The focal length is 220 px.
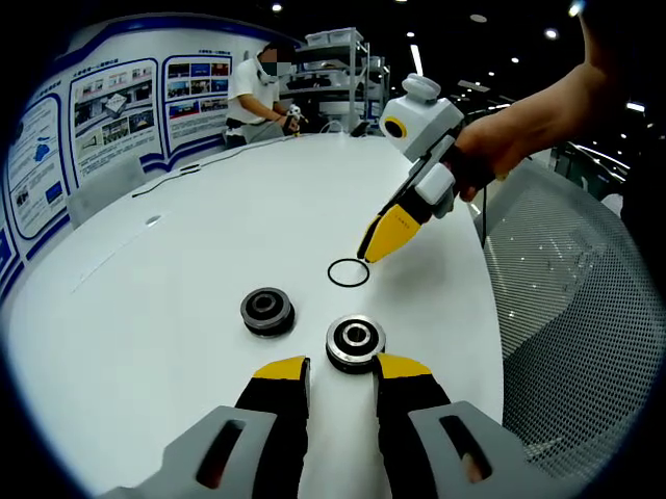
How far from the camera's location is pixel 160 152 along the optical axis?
57.23 inches

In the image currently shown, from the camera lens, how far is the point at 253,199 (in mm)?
394

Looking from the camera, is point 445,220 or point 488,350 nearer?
point 488,350

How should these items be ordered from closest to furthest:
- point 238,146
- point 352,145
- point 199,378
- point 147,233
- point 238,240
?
point 199,378
point 238,240
point 147,233
point 352,145
point 238,146

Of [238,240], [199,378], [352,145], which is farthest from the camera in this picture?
[352,145]

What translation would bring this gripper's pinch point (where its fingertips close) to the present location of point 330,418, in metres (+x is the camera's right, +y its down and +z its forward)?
(-0.008, 0.044, -0.004)

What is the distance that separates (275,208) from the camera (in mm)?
356

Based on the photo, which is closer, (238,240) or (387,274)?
(387,274)

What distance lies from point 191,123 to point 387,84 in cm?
295.0

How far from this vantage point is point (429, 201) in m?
0.16

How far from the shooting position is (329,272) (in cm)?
22.6

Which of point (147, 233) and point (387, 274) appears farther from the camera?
point (147, 233)

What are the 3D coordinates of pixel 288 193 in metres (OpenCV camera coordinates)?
(-0.094, -0.120, 0.411)

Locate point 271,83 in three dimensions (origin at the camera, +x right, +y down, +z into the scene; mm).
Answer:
(-472, -1230, 1175)

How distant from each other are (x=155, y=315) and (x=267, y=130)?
63.25 inches

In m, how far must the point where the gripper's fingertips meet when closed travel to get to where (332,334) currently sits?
0.03

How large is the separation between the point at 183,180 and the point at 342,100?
2665 mm

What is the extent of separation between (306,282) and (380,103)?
3570 mm

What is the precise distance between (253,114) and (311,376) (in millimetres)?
1582

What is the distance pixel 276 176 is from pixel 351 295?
0.43m

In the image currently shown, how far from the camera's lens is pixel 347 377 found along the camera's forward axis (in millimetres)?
136

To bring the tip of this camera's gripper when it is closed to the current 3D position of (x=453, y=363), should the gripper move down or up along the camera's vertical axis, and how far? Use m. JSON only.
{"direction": "down", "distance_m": 0.025}

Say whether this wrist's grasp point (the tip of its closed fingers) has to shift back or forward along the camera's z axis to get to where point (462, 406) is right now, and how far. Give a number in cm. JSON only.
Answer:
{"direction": "back", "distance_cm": 6.0}

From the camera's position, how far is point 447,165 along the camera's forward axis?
161mm

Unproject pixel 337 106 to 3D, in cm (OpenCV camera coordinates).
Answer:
(0.9, -198.5, 246.4)

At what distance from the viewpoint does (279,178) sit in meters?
0.50

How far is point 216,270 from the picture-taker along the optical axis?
224mm
